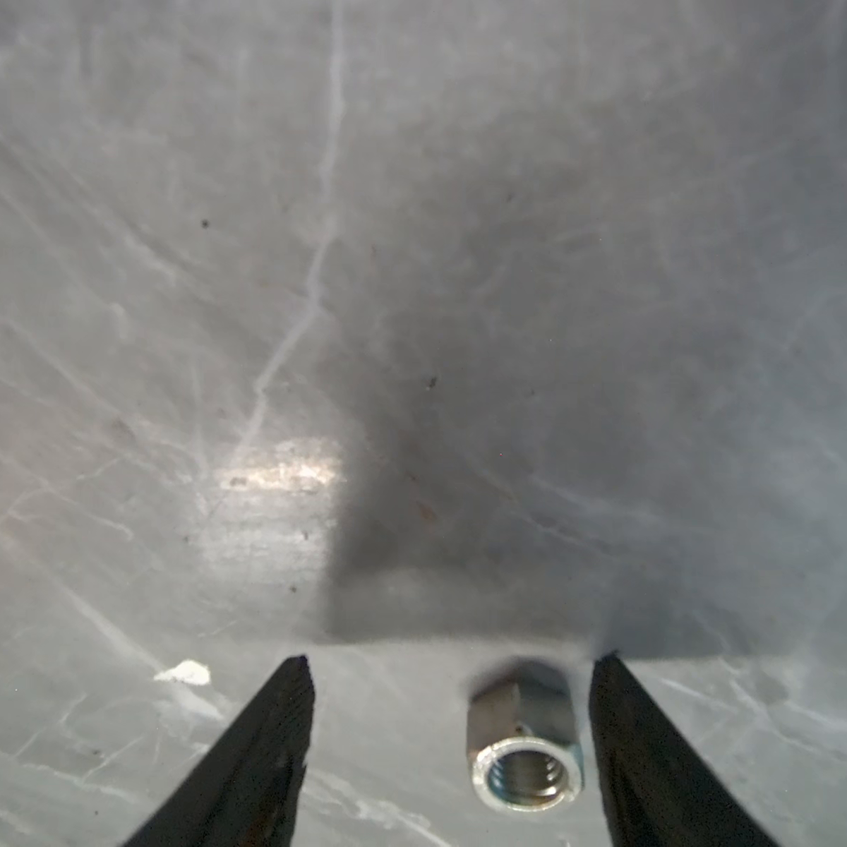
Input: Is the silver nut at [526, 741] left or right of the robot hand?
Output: Right
